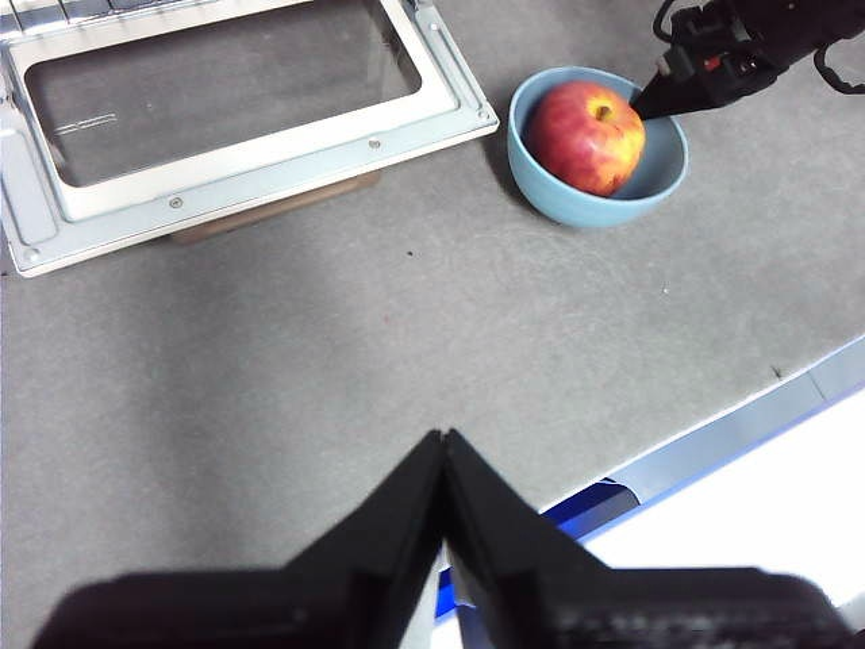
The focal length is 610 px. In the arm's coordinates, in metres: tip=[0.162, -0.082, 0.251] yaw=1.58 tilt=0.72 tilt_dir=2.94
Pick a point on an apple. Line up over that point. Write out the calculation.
Apple: at (584, 121)
Going straight down, the gripper lands at: (369, 522)
Gap right in the image ≈ 0.123 m
Gap up in the image ≈ 0.241 m
Image right, in the arm's axes = (cos(yaw), sin(yaw)) = (cos(1.58), sin(1.58)) = (-0.009, 1.000)
Image up, in the arm's axes = (-sin(yaw), cos(yaw)) = (-1.000, -0.009)
Move = gap right × image right + gap up × image up = 0.123 × (-0.009, 1.000) + 0.241 × (-1.000, -0.009) = (-0.242, 0.121) m
Goal = tip + move = (0.162, -0.082) + (-0.242, 0.121) = (-0.080, 0.039) m
Length of the move = √((-0.242)² + 0.121²) = 0.271 m
Lined up to begin with (within 0.02 m)? 0.271 ≥ 0.02, so no
